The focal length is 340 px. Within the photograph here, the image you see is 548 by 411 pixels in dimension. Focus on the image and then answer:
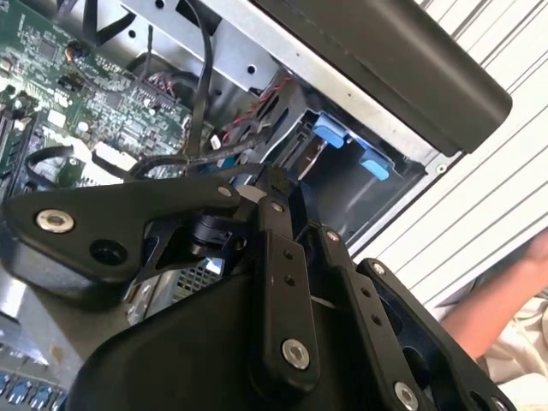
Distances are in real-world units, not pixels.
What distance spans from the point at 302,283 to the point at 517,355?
75.2 cm

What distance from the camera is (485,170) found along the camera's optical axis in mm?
360

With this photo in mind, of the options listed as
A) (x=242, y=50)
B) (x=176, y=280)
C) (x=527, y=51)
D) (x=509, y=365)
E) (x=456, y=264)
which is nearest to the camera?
(x=242, y=50)

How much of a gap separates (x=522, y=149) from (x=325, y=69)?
31.3 cm

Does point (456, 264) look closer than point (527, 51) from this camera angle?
No

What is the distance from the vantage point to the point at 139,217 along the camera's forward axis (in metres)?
0.080

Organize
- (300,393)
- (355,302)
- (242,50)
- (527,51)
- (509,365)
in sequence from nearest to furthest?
(300,393)
(355,302)
(242,50)
(527,51)
(509,365)

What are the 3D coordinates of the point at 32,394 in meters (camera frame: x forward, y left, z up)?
(0.337, 0.242, -0.190)

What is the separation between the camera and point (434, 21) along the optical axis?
140 millimetres

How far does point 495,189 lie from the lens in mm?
373

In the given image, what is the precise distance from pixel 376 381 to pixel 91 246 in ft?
0.206

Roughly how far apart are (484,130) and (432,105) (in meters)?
0.029

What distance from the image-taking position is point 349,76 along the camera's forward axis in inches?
5.61

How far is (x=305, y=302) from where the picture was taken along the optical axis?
0.079 m

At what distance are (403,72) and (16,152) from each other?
1.084ft

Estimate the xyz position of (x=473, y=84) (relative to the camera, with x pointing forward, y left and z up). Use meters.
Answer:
(0.146, -0.087, 0.053)

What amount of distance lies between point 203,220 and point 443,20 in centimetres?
29.1

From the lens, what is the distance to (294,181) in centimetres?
15.2

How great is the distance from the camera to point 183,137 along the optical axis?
1.017 ft

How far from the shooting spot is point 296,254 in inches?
3.70

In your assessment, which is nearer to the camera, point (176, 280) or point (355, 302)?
point (355, 302)

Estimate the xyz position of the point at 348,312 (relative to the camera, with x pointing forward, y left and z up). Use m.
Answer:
(0.086, -0.019, -0.028)

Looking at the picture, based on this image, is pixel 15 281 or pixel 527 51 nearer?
pixel 15 281
